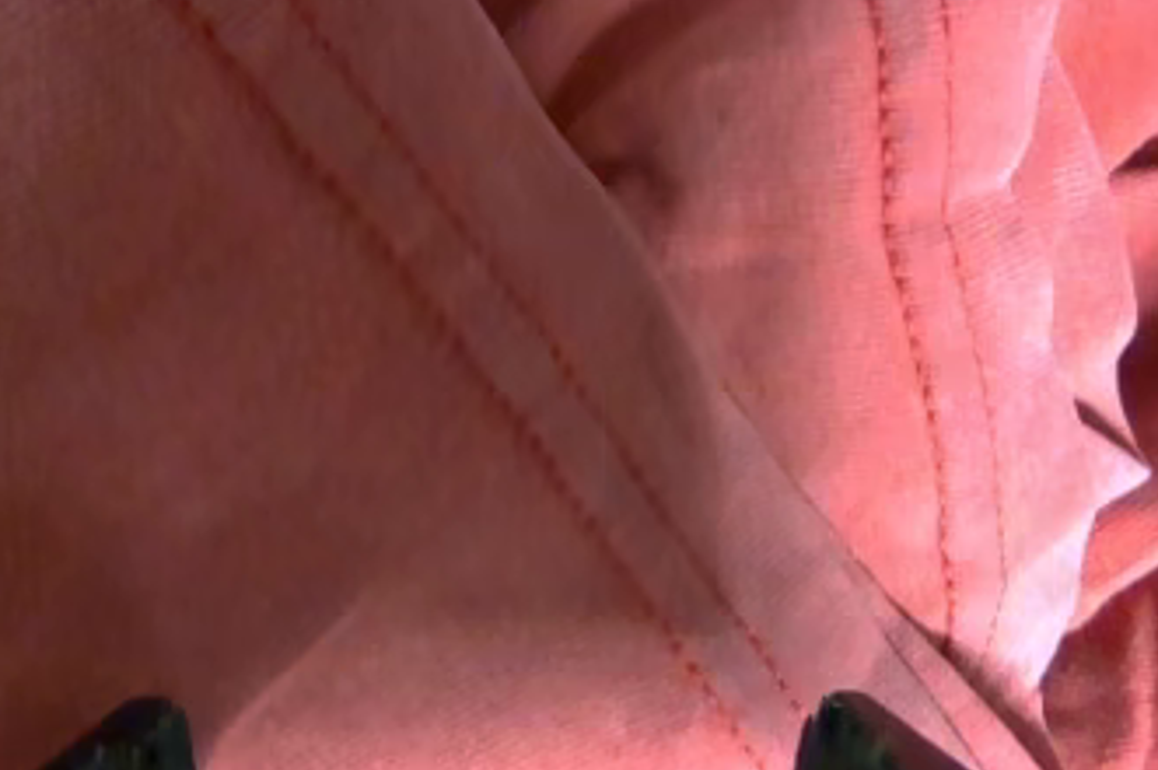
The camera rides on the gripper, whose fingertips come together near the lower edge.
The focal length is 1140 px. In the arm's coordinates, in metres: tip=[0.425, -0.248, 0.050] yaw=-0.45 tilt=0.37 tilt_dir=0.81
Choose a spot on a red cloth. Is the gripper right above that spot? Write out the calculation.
Red cloth: at (348, 222)
Where the gripper would land: (476, 698)
Offset right in the picture ≈ -0.011 m
Offset up in the picture ≈ 0.044 m
Picture right, in the arm's axes = (cos(yaw), sin(yaw)) = (cos(-0.45), sin(-0.45)) = (0.900, -0.435)
Picture up, in the arm's axes = (-sin(yaw), cos(yaw)) = (0.435, 0.900)
Move = offset right × picture right + offset up × picture up = -0.011 × (0.900, -0.435) + 0.044 × (0.435, 0.900) = (0.009, 0.044) m
New position = tip + move = (0.425, -0.248) + (0.009, 0.044) = (0.434, -0.204) m
Distance to move = √(0.009² + 0.044²) = 0.045 m
Lined up (within 0.02 m)? 0.045 ≥ 0.02, so no
